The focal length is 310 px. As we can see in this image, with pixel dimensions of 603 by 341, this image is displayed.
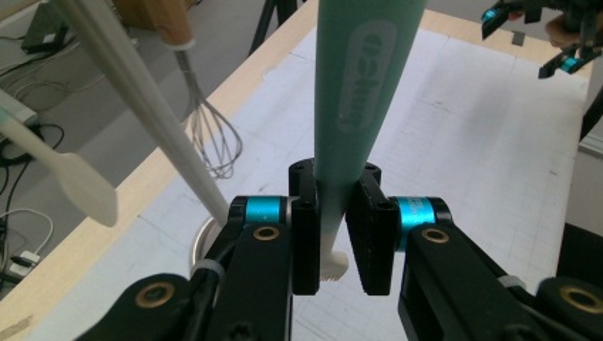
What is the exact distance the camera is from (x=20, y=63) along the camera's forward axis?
1624 mm

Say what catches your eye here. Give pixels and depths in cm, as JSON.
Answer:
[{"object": "green handle", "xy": [356, 85], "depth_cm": 6.3}]

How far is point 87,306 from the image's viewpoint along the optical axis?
14.78 inches

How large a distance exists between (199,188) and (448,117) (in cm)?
42.9

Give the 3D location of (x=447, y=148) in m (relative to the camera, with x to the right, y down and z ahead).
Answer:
(0.224, -0.033, 0.473)

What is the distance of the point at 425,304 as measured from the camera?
0.223ft

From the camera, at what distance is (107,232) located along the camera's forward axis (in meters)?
0.429

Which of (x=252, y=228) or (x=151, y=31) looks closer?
(x=252, y=228)

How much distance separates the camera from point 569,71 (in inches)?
13.83

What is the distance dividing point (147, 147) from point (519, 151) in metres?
1.291

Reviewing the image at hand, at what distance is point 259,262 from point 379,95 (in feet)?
0.138

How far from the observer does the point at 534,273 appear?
37.3 centimetres

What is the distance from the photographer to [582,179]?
1104 mm

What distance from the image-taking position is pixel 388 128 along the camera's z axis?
0.498 metres

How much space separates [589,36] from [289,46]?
46.2 cm

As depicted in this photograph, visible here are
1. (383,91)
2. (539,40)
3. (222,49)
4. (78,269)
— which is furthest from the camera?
(222,49)

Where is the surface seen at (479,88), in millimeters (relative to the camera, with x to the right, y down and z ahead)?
(311, -142, 535)

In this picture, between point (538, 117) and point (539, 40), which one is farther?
point (539, 40)
